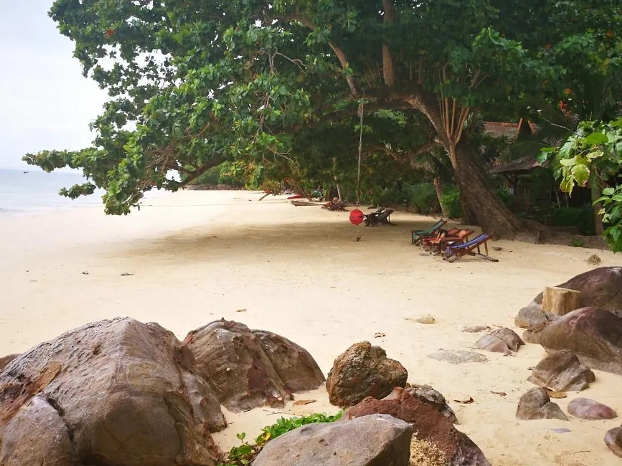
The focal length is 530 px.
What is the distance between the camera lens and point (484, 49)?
11.8m

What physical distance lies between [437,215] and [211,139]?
482 inches

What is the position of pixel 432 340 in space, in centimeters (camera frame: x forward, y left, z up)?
(578, -135, -119)

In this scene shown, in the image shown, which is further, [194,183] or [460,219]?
[194,183]

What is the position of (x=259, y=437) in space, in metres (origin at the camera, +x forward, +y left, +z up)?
(3.41, 0.33, -1.32)

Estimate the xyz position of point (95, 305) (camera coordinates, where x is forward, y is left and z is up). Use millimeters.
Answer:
(7638, 3078, -1041)

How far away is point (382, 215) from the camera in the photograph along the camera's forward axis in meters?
18.1

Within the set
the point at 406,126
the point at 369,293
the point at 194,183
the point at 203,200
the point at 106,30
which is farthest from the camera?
the point at 194,183

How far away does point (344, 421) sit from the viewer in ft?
9.14

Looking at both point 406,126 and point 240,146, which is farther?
point 406,126

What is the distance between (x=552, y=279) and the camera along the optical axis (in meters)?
9.23

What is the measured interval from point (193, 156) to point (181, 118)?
1662 mm

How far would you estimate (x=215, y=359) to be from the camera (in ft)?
13.8

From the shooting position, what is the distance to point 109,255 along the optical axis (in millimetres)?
12611

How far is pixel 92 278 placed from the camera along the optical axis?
9.73m

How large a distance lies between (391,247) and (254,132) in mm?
4418

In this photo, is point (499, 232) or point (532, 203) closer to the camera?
point (499, 232)

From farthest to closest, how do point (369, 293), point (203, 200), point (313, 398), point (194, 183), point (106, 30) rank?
1. point (194, 183)
2. point (203, 200)
3. point (106, 30)
4. point (369, 293)
5. point (313, 398)

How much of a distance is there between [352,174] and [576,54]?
7966 millimetres

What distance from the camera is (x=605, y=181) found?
4215 mm

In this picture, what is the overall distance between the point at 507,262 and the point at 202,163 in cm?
810

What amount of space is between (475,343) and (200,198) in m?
41.1

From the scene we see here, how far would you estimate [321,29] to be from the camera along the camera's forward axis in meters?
12.4
